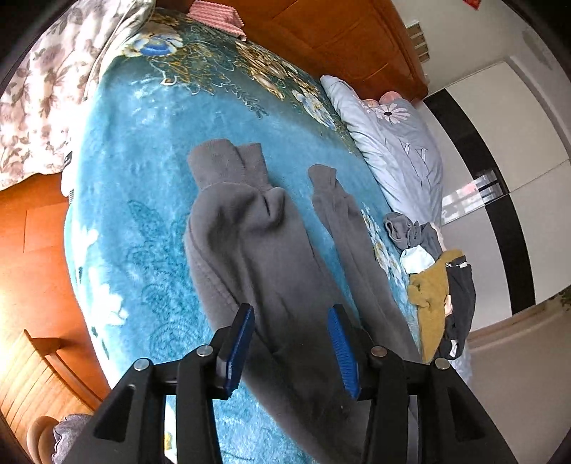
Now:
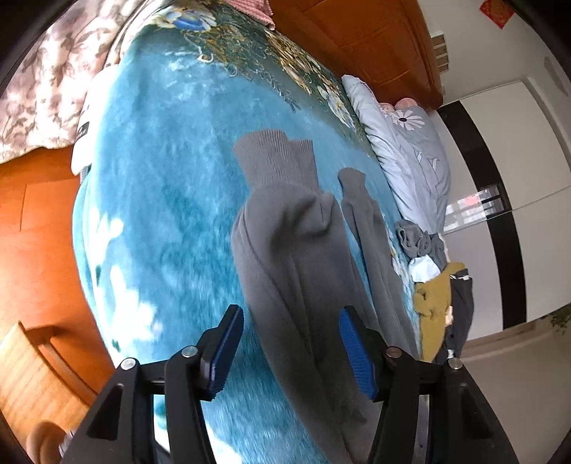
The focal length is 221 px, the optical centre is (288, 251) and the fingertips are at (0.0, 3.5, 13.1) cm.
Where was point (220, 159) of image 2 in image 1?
[177, 172]
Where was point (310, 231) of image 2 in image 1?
[257, 224]
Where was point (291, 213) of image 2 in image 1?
[228, 209]
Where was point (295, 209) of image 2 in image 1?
[232, 204]
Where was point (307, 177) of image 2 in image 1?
[254, 177]
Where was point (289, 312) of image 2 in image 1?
[236, 303]
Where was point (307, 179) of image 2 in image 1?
[254, 178]
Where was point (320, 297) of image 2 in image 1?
[279, 289]
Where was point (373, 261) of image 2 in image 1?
[347, 254]
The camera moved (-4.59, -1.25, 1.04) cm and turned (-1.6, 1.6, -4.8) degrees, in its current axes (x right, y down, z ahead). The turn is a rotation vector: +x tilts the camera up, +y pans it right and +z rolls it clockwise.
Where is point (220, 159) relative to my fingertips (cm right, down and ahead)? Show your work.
In image 1: (177, 172)
Lens distortion: too large to triangulate
Depth by eye ~ 16.4 cm
Right of the camera ~ -5.7 cm
Down from the camera ~ -7.5 cm
Offset = (right, down, depth) - fingertips = (-5.7, -7.5, 16.4) - (0.0, 3.5, 13.1) = (-5.7, -11.0, 3.3) cm
Would the fingertips close on that exact spot? no
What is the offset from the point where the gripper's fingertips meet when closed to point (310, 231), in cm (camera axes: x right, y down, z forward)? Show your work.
In image 1: (257, 224)
Lens distortion: small
Corrected for the turn = (257, 224) rotated by (1.6, -1.6, 4.8) degrees = (253, 215)
Parallax in x = 253 - 310 = -57 px
Pixels from centre = 253 - 288 = -35 px
Depth = (focal length * move right - pixels from centre * move ahead) / parallax = (221 * (-4.59) - (-35) * 1.04) / (-57) = (-1014.39 - (-36.4)) / (-57) = -977.99 / (-57) = 17.2 cm
Right of the camera = (x - centre x) * depth / focal length = (310 - 288) * 17.2 / 221 = 1.7 cm
Down from the camera = (y - centre y) * depth / focal length = (231 - 251) * 17.2 / 221 = -1.6 cm
Offset = (right, down, depth) - fingertips = (1.7, -1.6, 17.2) - (0.0, 3.5, 13.1) = (1.7, -5.1, 4.1) cm
Would the fingertips close on that exact spot? no
